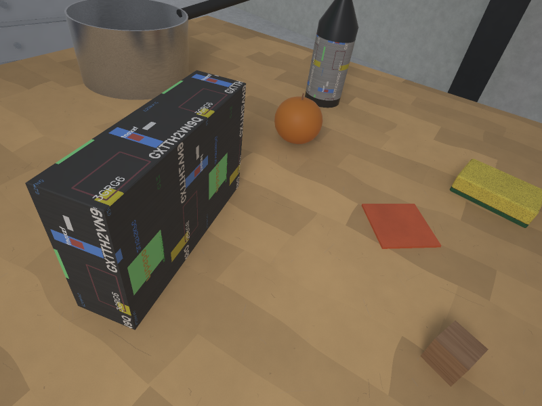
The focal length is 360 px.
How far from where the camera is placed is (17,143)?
495 millimetres

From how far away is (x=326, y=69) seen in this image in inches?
25.30

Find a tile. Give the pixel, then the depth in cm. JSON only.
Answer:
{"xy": [400, 226], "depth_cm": 45.3}

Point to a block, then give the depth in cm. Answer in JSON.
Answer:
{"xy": [453, 352], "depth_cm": 29.8}

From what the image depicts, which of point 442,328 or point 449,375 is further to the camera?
point 442,328

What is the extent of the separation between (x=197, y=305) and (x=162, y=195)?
4.67 inches

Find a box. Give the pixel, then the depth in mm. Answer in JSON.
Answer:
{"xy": [143, 195], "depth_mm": 258}

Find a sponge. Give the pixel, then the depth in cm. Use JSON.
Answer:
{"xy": [498, 192], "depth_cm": 49.0}

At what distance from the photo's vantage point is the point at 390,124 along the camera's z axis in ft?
2.197

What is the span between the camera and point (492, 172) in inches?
20.71

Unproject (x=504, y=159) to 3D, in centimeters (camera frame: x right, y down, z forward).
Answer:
(40.4, -7.6, 61.9)

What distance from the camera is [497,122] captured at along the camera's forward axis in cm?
73.2

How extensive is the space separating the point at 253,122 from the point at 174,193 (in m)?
0.342

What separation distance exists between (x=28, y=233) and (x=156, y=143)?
0.212m

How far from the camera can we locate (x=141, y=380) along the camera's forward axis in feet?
0.933

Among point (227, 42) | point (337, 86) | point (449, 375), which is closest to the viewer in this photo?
point (449, 375)

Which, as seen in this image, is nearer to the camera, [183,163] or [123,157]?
[123,157]

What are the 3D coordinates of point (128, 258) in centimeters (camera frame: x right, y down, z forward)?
(-10.6, 4.1, 26.5)

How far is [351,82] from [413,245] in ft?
1.614

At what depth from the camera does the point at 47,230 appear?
25.9cm

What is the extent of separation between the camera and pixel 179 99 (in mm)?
341
